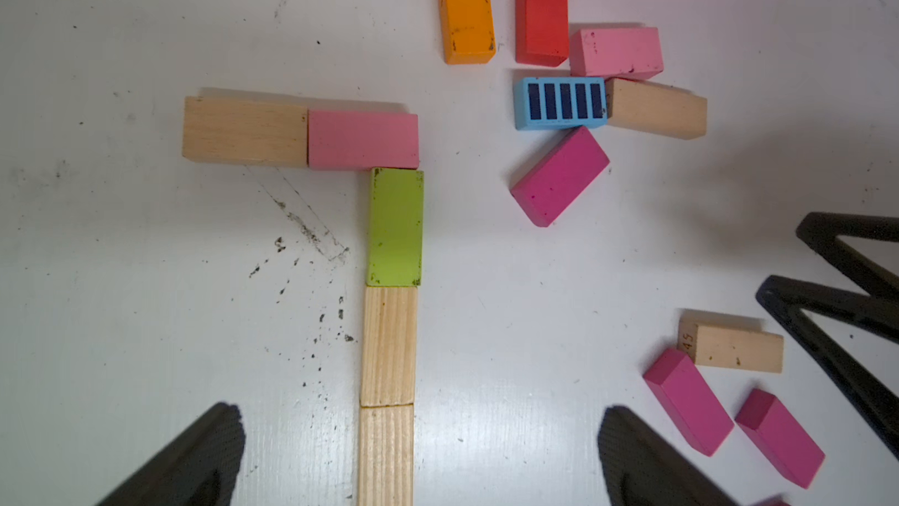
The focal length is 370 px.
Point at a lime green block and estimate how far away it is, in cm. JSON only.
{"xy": [397, 185], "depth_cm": 20.2}
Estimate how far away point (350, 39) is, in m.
0.215
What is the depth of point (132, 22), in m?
0.192
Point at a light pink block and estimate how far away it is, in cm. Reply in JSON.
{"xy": [353, 139], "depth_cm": 19.9}
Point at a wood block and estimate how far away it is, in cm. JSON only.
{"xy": [234, 130], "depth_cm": 18.7}
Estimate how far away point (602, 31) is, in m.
0.236
